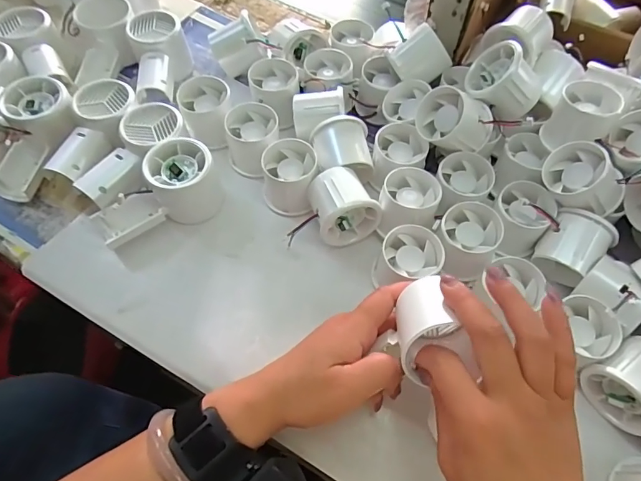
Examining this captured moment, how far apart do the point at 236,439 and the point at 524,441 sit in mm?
173

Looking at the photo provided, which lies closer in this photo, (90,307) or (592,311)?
(592,311)

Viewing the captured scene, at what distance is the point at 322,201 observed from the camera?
38.3 centimetres

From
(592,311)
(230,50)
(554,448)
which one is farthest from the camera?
(230,50)

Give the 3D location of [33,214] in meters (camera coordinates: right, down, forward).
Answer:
(-0.267, -0.024, 0.428)

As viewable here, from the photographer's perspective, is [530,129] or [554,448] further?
[530,129]

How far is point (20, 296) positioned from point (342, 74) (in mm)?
658

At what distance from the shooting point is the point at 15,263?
40.7cm

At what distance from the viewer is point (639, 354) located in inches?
12.11

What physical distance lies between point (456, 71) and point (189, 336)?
37.6 cm

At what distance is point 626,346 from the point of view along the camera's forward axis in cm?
32.1

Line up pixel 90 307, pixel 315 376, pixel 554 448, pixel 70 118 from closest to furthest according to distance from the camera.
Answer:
pixel 554 448 < pixel 315 376 < pixel 90 307 < pixel 70 118

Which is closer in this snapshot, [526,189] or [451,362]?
[451,362]

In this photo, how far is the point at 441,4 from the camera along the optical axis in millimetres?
434

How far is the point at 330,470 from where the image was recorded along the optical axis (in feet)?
1.061

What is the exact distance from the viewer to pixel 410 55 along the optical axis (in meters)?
0.433

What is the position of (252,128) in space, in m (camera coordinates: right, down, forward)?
(-0.066, -0.111, 0.436)

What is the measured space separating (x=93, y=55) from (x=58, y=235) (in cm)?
21.6

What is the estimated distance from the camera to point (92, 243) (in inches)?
16.22

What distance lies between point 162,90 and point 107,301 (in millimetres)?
221

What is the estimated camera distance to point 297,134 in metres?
0.435

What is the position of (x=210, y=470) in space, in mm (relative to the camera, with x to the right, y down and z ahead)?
(-68, 145, 281)

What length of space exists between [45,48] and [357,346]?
1.499ft
